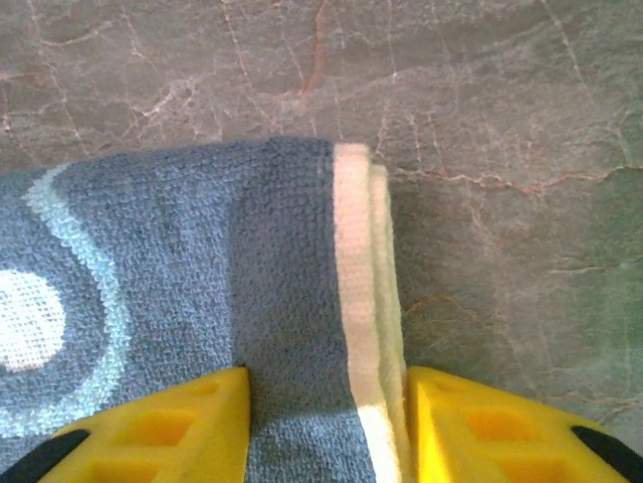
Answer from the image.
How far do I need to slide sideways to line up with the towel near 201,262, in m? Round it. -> 0.03 left
